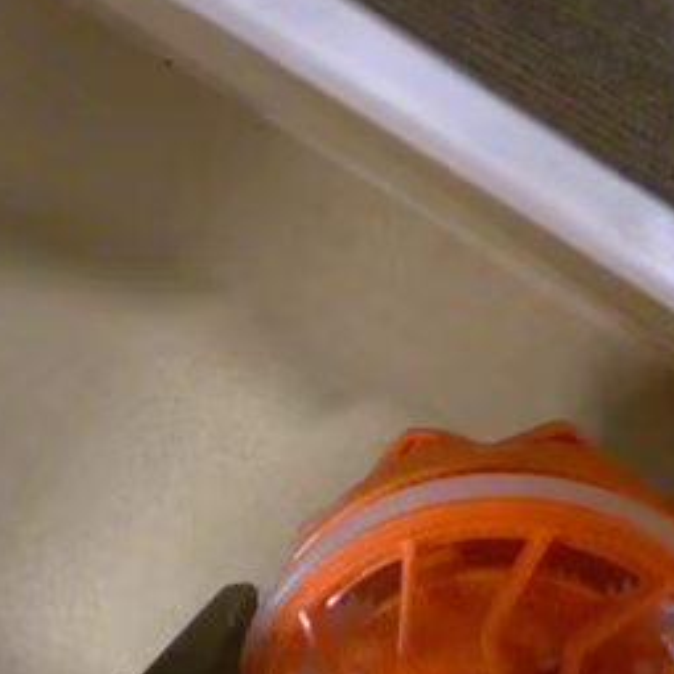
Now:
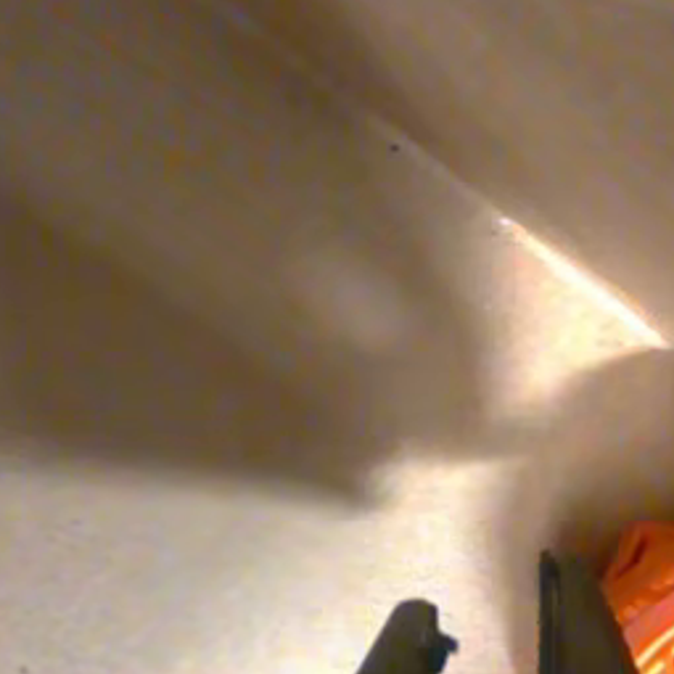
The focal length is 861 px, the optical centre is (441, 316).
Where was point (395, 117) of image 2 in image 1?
[241, 71]
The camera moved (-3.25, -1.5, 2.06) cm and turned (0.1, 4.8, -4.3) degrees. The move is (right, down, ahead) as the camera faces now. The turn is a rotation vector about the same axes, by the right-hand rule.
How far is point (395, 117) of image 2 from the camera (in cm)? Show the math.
Same point in image 1: (241, 71)
Lens distortion: small
With the camera's turn undone = (241, 71) rotated by (-0.1, -4.8, 4.3) degrees = (183, 50)
Disparity in x = 183 - 395 = -212 px
Pixels from centre = 183 - 441 = -258 px
Depth = (focal length * move right - pixels from centre * move ahead) / disparity = (861 * (-3.25) - (-258) * 2.06) / (-212) = (-2798.25 - (-531.48)) / (-212) = -2266.77 / (-212) = 10.7 cm
